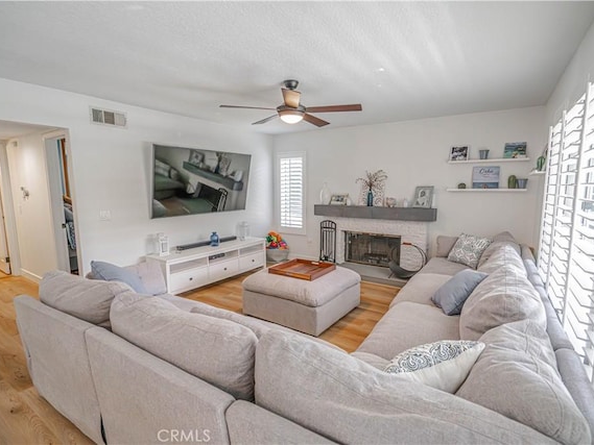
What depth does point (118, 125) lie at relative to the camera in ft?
12.4

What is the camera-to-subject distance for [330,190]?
217 inches

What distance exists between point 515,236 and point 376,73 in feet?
9.94

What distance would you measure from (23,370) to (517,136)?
5.75 meters

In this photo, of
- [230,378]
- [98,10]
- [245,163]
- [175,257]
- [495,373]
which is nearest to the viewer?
[495,373]

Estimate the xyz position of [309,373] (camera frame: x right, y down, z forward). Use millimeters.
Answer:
(41, 490, 994)

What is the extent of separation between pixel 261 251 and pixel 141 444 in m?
3.96

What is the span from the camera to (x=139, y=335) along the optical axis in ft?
4.71

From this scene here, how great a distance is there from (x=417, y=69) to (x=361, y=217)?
271 centimetres

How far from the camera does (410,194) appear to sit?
4750 millimetres

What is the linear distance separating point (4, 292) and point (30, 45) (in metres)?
3.65

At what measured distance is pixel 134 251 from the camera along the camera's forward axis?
4.02 m

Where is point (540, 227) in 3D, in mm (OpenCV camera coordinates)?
(2468, 52, 3039)

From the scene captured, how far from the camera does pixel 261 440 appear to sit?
96 cm

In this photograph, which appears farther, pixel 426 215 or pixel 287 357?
pixel 426 215

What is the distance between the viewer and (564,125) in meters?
2.14

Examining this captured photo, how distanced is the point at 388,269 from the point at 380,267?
0.58 feet

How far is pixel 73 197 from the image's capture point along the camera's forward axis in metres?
3.47

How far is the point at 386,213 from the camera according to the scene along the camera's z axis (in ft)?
15.5

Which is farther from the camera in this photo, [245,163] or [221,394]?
[245,163]

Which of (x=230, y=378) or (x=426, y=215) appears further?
(x=426, y=215)

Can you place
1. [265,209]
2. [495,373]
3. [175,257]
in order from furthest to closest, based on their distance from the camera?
[265,209] > [175,257] > [495,373]

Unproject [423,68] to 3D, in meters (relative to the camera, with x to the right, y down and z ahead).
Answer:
(1.07, -1.31, 2.57)
